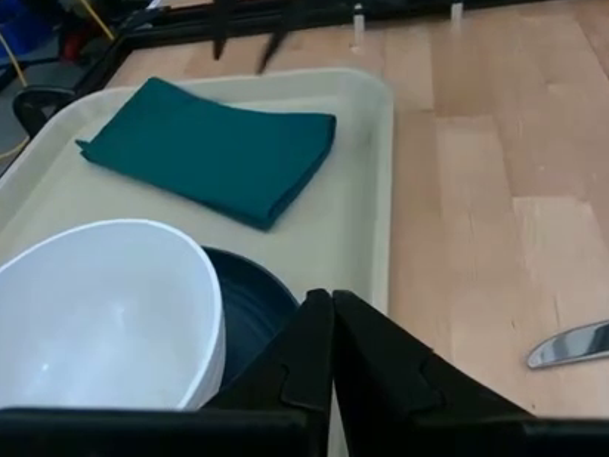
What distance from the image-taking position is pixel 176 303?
259 millimetres

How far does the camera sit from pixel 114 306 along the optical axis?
0.902 ft

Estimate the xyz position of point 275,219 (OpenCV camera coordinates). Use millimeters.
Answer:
(-22, -7, 358)

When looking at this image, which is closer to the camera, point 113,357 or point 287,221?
point 113,357

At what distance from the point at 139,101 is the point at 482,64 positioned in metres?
0.347

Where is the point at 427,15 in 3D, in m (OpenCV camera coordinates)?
(0.140, -0.244, 0.559)

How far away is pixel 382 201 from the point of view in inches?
12.92

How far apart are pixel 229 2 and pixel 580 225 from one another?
0.903 feet

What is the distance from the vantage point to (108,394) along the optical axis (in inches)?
9.88

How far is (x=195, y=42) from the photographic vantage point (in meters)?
0.618

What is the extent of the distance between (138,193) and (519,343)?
1.026ft

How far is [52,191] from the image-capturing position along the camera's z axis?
42.9 cm

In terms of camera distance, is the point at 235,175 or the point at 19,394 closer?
the point at 19,394

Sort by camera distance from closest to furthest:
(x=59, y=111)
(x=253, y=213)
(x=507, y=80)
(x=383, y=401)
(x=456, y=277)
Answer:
(x=383, y=401) < (x=456, y=277) < (x=253, y=213) < (x=507, y=80) < (x=59, y=111)

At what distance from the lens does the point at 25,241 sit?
0.387 metres

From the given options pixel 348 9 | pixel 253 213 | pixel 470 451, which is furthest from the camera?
pixel 348 9

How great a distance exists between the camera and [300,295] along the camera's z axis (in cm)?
31.0

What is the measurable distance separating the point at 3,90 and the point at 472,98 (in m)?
3.176

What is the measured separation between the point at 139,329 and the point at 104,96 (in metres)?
0.334

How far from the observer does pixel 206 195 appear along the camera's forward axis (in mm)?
379

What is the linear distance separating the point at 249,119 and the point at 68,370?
0.907 feet

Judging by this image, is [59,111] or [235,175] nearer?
[235,175]

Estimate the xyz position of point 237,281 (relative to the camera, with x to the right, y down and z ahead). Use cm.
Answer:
(-4.2, 3.3, 29.5)
